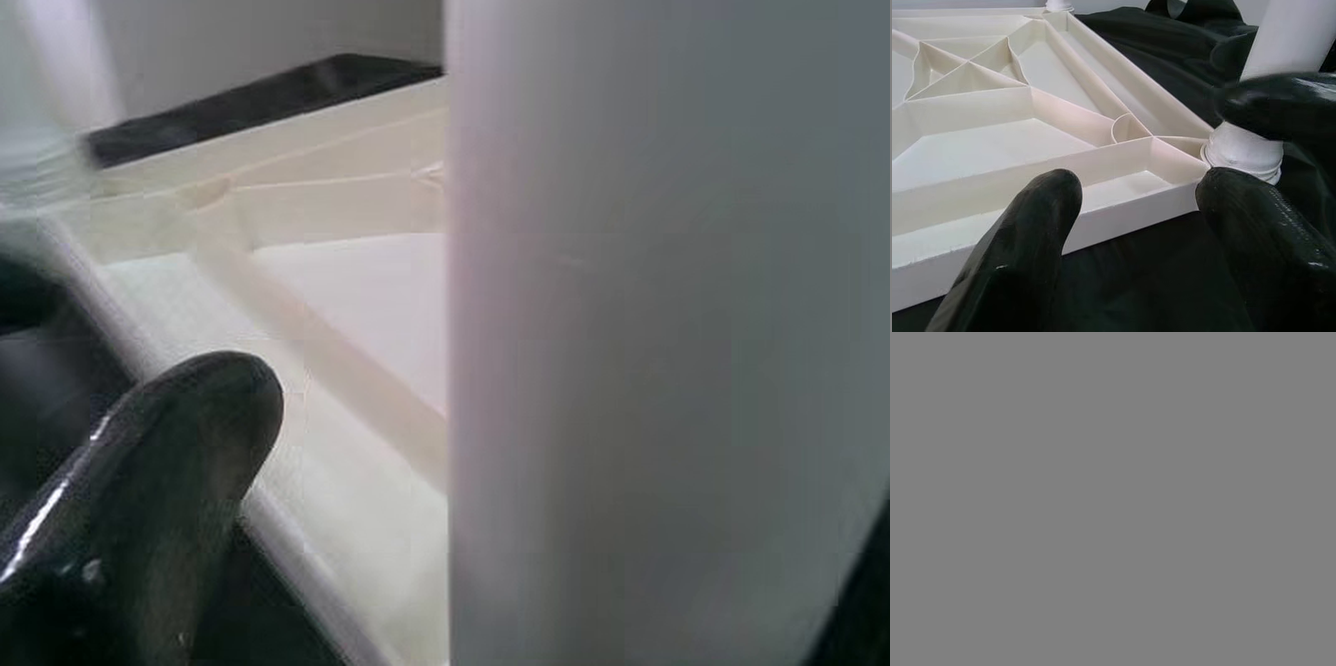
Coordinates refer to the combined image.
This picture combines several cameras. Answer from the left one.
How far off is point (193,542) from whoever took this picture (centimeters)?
6.9 cm
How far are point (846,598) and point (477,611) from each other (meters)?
0.034 m
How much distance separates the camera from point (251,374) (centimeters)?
9.2 cm
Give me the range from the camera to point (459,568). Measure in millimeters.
76 mm
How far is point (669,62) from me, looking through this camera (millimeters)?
47 mm
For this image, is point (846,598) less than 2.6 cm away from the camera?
No
